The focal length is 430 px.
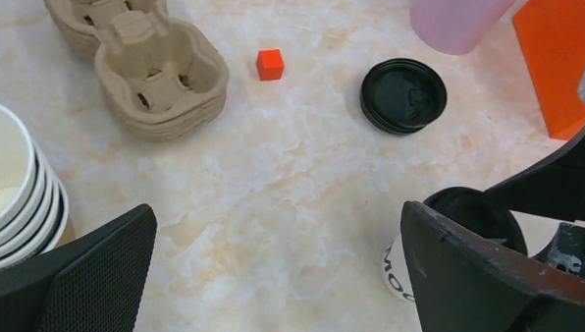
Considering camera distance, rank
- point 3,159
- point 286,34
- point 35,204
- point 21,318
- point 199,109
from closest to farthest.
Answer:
1. point 21,318
2. point 35,204
3. point 3,159
4. point 199,109
5. point 286,34

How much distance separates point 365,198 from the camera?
45.9 cm

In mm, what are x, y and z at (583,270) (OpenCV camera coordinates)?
(124, 45, 185)

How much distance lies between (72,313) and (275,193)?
0.35 m

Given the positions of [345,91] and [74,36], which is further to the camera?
[345,91]

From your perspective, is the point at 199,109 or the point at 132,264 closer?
the point at 132,264

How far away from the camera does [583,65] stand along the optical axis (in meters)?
0.52

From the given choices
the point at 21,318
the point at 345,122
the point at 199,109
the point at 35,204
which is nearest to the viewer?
the point at 21,318

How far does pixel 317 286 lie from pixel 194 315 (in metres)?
0.12

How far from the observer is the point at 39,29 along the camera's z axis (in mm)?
456

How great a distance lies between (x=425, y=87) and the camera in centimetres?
51.0

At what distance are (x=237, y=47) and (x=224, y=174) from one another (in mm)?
168

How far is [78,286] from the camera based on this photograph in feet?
0.30

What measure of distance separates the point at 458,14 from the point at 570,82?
0.539 feet

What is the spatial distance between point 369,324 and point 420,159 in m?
0.20

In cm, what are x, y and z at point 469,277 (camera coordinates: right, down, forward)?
(4.0, 2.5, 9.8)

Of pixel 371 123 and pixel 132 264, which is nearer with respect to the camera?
pixel 132 264

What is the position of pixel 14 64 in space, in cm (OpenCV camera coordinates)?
(-29.4, -10.7, 43.1)

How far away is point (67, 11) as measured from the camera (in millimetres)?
380

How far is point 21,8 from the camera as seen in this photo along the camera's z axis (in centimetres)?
46.2

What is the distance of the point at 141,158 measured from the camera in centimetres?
42.0

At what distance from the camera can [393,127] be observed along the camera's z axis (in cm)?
48.1

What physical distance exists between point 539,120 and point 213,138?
0.43 metres
